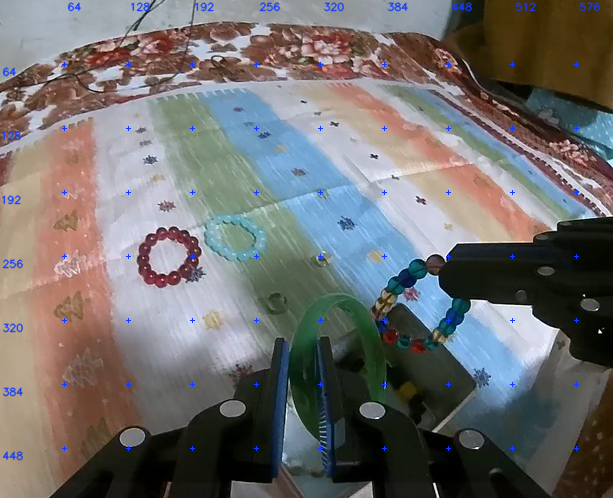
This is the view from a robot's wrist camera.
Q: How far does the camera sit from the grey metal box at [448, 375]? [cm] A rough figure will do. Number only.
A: 21
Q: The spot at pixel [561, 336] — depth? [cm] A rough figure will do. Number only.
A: 31
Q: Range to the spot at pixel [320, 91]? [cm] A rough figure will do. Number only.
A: 71
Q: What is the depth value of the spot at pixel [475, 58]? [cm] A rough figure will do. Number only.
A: 109
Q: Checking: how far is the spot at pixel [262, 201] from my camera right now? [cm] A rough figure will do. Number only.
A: 40
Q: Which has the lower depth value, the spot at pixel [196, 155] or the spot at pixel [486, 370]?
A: spot at pixel [486, 370]
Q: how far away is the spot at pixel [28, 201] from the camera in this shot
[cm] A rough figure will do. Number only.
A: 33
